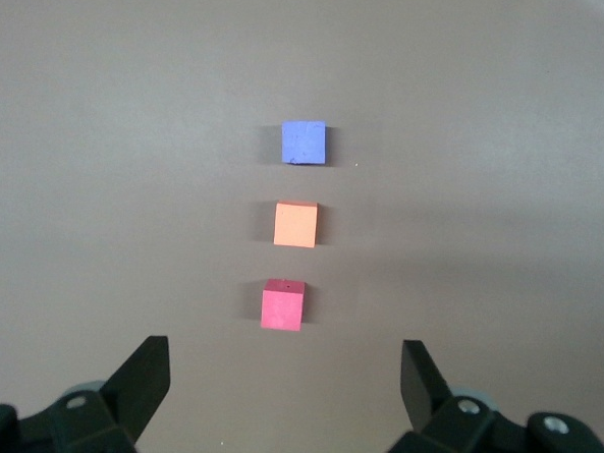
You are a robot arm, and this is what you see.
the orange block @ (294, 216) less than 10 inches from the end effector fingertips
No

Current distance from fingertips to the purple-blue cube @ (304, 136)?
About 17 inches

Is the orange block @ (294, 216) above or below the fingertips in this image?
Above

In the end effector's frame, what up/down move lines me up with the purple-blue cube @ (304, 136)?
5 inches up

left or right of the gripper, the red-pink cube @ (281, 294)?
Left

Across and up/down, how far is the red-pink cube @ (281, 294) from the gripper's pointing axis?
1 inch left and 4 inches down

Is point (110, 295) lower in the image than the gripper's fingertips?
No

